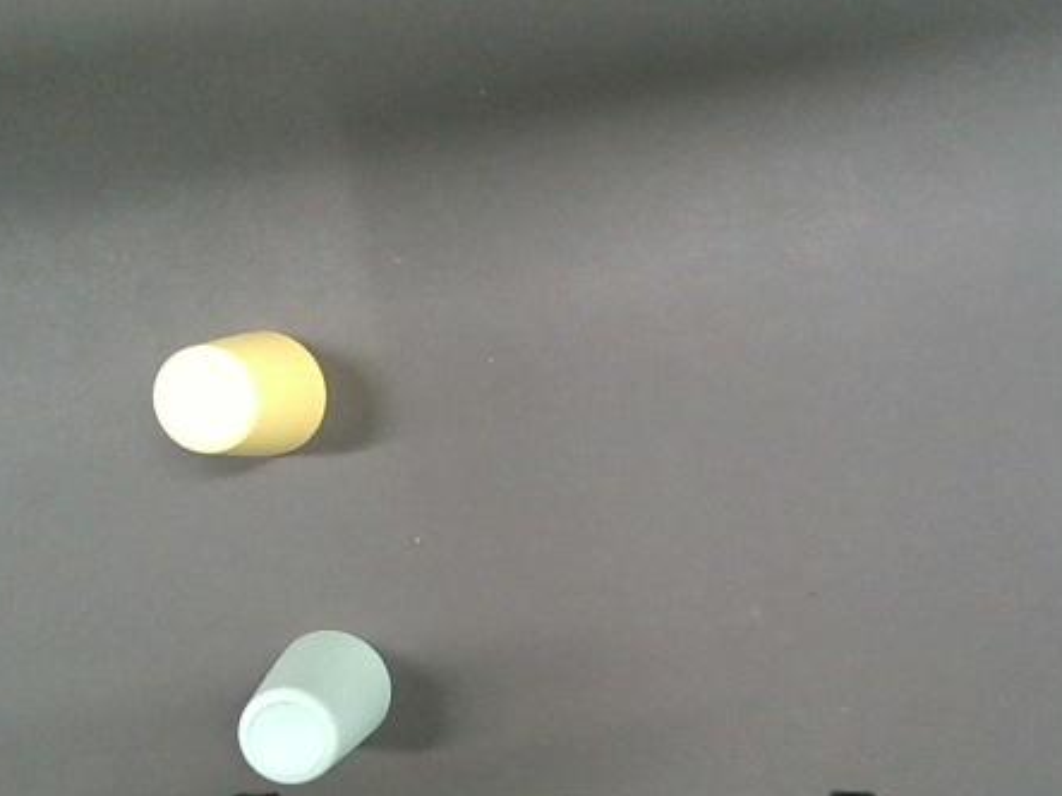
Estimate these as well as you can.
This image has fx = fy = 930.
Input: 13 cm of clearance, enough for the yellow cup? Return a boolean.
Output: true
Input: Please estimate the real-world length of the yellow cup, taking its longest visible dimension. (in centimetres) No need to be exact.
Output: 10 cm.
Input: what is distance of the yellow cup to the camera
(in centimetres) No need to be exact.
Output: It's about 48 cm away.
